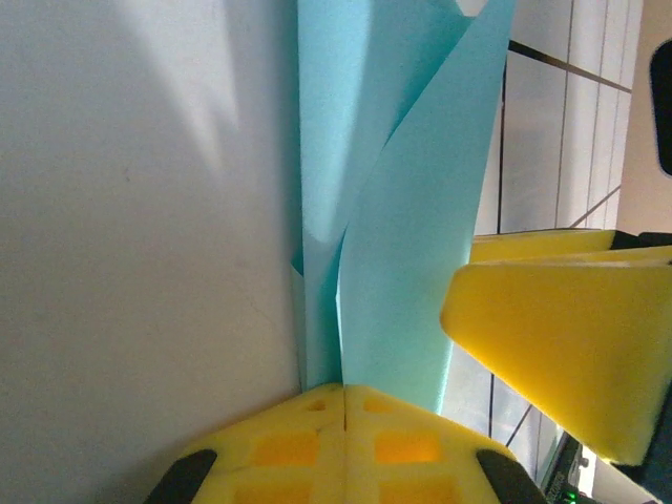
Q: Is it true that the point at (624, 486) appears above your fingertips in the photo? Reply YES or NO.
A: NO.
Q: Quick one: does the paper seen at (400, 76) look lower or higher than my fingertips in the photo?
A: Higher.
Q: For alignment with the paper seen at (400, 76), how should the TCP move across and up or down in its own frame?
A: 13 millimeters to the right, 67 millimeters up.
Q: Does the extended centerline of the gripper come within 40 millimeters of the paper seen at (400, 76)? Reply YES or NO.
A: NO.
